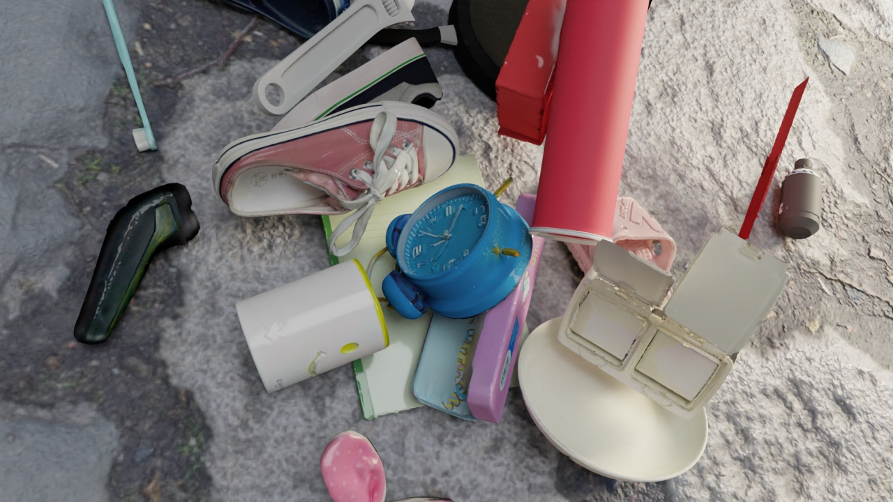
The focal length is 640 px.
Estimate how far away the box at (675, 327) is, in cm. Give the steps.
Edges: (729, 230), (634, 389)
Physical size parallel to the image plane ≈ 15.2 cm
Size in pixels = √((729 - 634)² + (389 - 230)²) = 185 px
Depth = focal length × physical size / size in pixels = 640 × 15.2 / 185 = 52.6 cm
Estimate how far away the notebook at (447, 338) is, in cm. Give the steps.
Edges: (468, 154), (490, 416)
Physical size parallel to the image plane ≈ 25.8 cm
Size in pixels = √((490 - 468)² + (416 - 154)²) = 263 px
Depth = focal length × physical size / size in pixels = 640 × 25.8 / 263 = 62.8 cm
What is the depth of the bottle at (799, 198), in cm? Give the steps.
Edges: (806, 158), (796, 239)
Physical size parallel to the image plane ≈ 10.1 cm
Size in pixels = √((806 - 796)² + (239 - 158)²) = 82 px
Depth = focal length × physical size / size in pixels = 640 × 10.1 / 82 = 78.8 cm
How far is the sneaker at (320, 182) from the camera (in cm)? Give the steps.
Edges: (221, 200), (457, 134)
Physical size parallel to the image plane ≈ 21.8 cm
Size in pixels = √((457 - 221)² + (200 - 134)²) = 245 px
Depth = focal length × physical size / size in pixels = 640 × 21.8 / 245 = 56.9 cm
